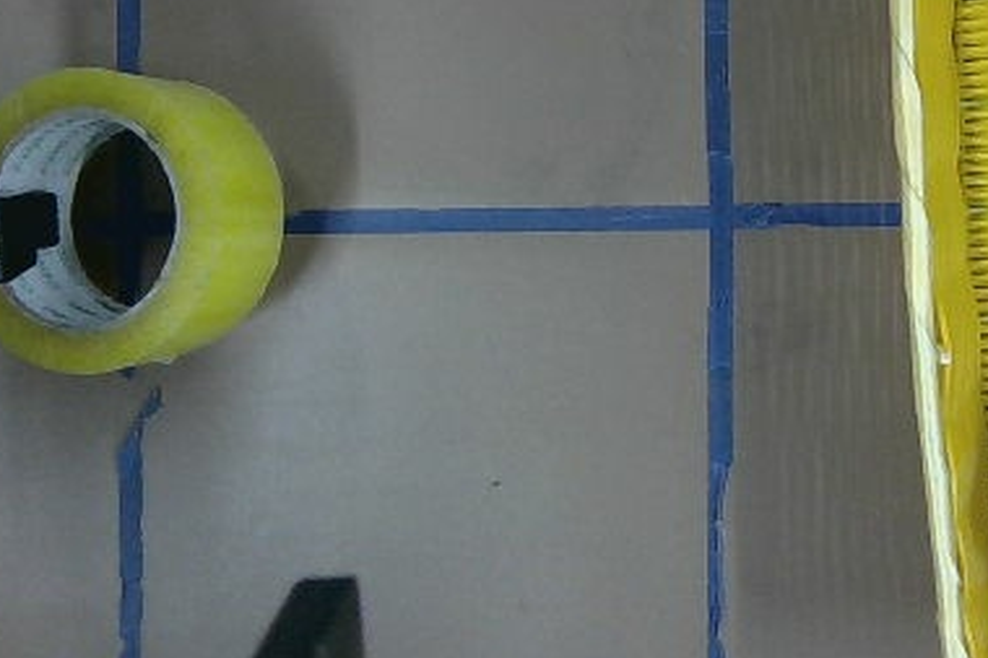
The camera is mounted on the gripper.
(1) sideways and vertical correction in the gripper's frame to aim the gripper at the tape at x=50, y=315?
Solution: It's 23 cm to the left and 3 cm down.
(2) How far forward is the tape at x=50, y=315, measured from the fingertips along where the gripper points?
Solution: That'd be 29 cm.
